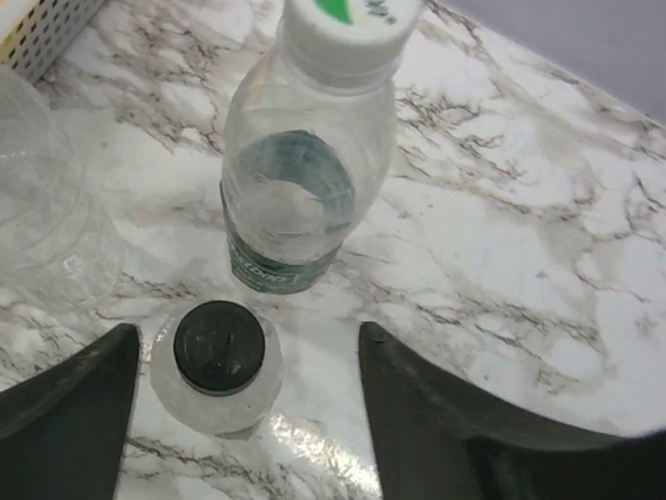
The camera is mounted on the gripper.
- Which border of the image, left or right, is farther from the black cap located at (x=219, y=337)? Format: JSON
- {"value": "right"}
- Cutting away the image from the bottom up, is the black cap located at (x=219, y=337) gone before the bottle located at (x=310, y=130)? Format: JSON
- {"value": "yes"}
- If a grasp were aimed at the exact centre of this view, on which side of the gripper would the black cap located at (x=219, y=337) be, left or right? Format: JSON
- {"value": "left"}
